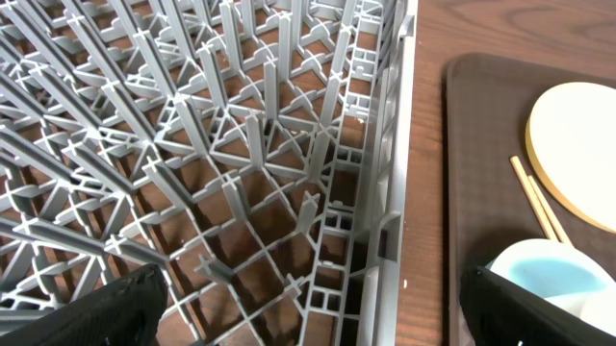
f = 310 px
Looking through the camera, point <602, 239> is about 31 centimeters away.
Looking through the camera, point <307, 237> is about 27 centimeters away.
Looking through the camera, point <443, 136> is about 34 centimeters away.
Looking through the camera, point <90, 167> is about 22 centimeters away.
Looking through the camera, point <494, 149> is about 34 centimeters away.
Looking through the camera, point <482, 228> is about 30 centimeters away.
